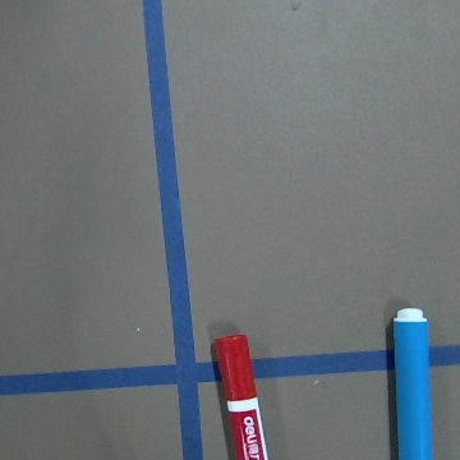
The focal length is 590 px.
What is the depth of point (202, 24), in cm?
31.1
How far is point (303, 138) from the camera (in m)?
0.305
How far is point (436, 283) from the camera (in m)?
0.297
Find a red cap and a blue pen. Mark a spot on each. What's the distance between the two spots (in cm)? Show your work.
Red cap: at (233, 348), depth ≈ 28.8 cm
Blue pen: at (412, 332), depth ≈ 28.4 cm
Difference across the image ≈ 8.6 cm
Depth difference = 28.8 - 28.4 = 0.4 cm
Total distance = sqrt(difference across the image^2 + depth difference^2) = sqrt(8.6^2 + 0.4^2) = 8.6 cm
